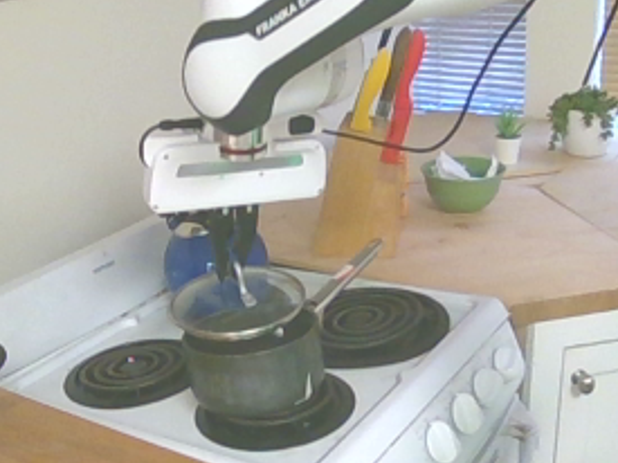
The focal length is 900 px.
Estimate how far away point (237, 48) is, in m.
0.74
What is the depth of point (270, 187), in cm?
97.9
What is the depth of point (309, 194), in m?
1.00
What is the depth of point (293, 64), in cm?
71.9
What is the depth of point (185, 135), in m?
0.93
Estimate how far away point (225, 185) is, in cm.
95.9
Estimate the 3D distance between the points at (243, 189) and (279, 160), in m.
0.05
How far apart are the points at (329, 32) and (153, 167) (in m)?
0.29
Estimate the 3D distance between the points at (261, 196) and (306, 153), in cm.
6.7
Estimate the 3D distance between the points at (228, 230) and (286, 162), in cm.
9.8
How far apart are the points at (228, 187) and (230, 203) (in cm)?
1.9
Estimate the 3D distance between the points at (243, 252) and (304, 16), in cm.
36.5
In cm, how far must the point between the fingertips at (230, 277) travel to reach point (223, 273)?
2.1
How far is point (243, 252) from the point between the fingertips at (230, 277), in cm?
4.0
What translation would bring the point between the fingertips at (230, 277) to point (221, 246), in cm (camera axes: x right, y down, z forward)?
-0.9, -3.4, -3.8
